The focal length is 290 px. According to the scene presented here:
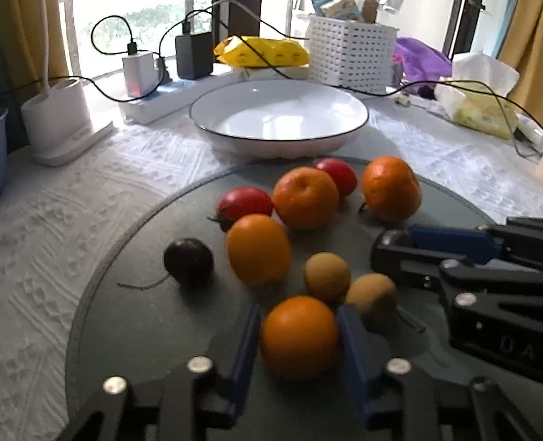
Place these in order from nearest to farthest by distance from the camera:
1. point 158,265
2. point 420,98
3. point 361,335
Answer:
point 361,335, point 158,265, point 420,98

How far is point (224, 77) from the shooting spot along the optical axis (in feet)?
1.25

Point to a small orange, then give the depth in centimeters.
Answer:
(300,335), 9.8 centimeters

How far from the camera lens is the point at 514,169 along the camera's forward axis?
26.5cm

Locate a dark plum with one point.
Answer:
(189, 261)

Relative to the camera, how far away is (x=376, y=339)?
88 millimetres

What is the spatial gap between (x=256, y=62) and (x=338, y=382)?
1.396 feet

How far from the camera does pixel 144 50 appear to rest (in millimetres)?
303

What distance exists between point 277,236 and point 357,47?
1.004 ft

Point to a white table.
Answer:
[17, 265]

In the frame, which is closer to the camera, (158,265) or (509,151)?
(158,265)

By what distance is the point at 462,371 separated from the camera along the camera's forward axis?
0.11 m

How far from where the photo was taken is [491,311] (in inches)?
2.45

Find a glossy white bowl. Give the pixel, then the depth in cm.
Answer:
[279,117], 29.8 cm

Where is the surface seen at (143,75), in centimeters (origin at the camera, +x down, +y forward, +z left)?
(-17.9, 29.7, 15.9)

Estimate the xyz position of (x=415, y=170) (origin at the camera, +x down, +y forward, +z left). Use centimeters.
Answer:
(-4.9, 24.5, -13.4)

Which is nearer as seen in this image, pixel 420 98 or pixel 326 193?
pixel 326 193

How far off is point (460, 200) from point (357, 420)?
0.653ft

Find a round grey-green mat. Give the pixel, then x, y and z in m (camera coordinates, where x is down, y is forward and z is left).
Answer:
[148,321], at (0.051, 0.133, 0.065)

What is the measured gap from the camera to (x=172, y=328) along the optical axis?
131mm

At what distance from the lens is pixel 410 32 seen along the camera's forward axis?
4.552 feet

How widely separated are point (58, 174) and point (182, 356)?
24.4cm
